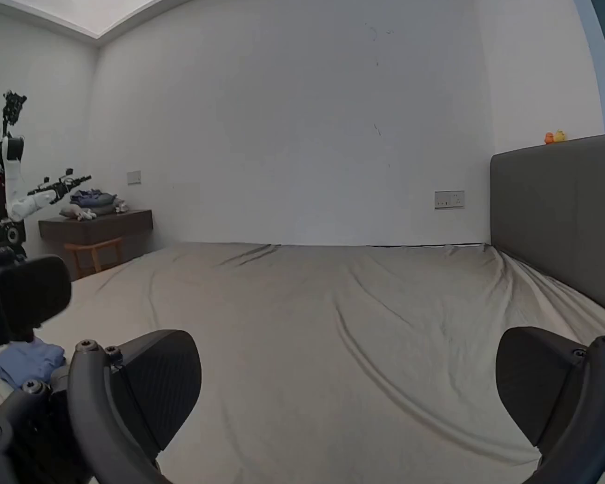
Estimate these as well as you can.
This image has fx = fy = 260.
### checking depth order, the point at <540, 69> or the point at <299, 120> nearer the camera?
The point at <540, 69>

### Give the depth of the point at <448, 289> relative to the camera. A rough figure will do.
31in

### closer one? the point at <522, 108> / the point at <250, 124>
The point at <522, 108>

### How far would I have to move to get from the point at <299, 120> to the point at <448, 289> in a straight line? A rough figure will do.
45in

### What distance separates the point at <334, 395> from the camera? A rough figure will do.
17in

### depth from camera for the point at <467, 244>
A rough figure will do.
50in

